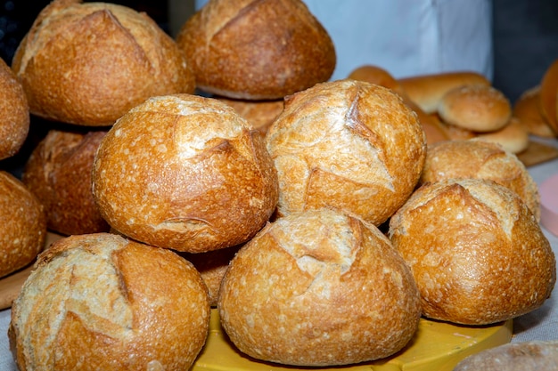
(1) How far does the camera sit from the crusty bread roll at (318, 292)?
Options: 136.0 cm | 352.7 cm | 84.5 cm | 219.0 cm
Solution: 84.5 cm
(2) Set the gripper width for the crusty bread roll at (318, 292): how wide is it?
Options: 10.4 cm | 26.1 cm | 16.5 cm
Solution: 16.5 cm
